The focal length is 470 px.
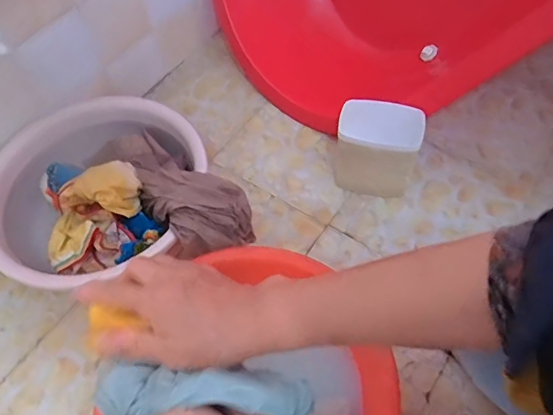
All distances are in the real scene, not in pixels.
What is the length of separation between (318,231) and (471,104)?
1.698 ft

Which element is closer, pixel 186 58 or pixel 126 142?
pixel 126 142

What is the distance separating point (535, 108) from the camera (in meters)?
1.048

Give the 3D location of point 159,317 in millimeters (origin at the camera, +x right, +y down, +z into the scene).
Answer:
(-89, 84, 355)

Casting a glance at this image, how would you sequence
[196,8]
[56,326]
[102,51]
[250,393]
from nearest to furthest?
[250,393] → [56,326] → [102,51] → [196,8]

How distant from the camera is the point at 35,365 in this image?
0.804 meters

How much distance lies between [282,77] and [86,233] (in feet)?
1.713

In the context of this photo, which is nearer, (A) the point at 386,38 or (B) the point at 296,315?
(B) the point at 296,315

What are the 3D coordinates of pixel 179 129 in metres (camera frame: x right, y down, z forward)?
(-0.181, -0.146, 0.867)

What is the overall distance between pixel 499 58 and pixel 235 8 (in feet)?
1.785

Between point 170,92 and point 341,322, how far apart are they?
90.3 cm

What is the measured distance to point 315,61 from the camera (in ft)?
3.346

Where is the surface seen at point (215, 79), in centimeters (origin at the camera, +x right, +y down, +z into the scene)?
(-14.7, -30.5, 111.4)

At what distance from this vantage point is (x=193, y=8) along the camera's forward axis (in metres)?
1.042

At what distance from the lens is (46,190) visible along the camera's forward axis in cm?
83.7

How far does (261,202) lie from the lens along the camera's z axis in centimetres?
94.3

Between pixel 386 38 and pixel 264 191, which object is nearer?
pixel 264 191

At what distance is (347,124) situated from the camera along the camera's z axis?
2.700 ft

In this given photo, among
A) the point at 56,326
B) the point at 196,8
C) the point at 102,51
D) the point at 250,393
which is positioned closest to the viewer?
the point at 250,393

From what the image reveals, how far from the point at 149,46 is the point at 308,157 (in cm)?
42.5

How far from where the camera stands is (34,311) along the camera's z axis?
0.843 meters

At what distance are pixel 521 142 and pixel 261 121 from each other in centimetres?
55.2

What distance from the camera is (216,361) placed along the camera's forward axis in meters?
0.344
